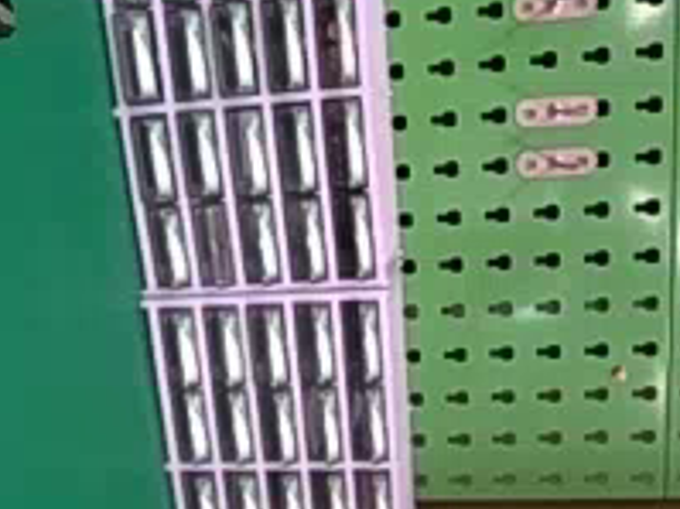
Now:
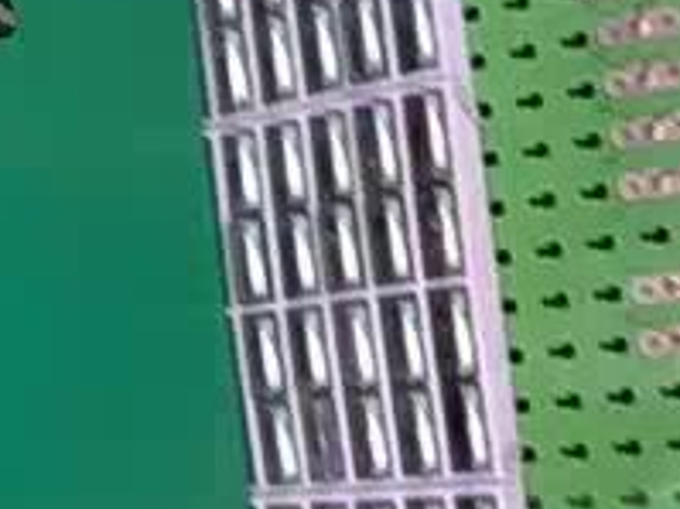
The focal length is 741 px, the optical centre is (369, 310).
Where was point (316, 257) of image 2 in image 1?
[208, 61]
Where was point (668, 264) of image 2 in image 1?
[552, 89]
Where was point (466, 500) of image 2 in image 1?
[351, 304]
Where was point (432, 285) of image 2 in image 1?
[327, 95]
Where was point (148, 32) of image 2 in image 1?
out of view
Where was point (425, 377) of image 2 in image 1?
[316, 187]
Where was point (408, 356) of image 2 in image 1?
[300, 165]
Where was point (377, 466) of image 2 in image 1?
[267, 272]
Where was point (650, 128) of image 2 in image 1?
out of view
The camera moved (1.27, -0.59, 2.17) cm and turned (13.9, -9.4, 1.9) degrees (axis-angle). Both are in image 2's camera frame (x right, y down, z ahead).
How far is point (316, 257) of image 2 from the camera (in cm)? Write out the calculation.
In image 1: (208, 61)
Lens distortion: small
Without the rotation = (208, 61) rotated by (-13.9, 9.4, -1.9) degrees = (332, 256)
Disparity in x = 332 - 316 = 16 px
Pixels from centre = 332 - 369 = -37 px
Depth = (focal length * move right - pixels from centre * move ahead) / disparity = (741 * 1.27 - (-37) * 2.17) / 16 = (941.07 - (-80.29)) / 16 = 1021.36 / 16 = 63.8 cm
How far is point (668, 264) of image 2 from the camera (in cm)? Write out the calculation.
In image 1: (552, 89)
Lens distortion: small
Without the rotation = (552, 89) rotated by (-13.9, 9.4, -1.9) degrees = (672, 261)
Disparity in x = 672 - 668 = 4 px, too small to triangulate
Estimated depth ~ 69.8 cm
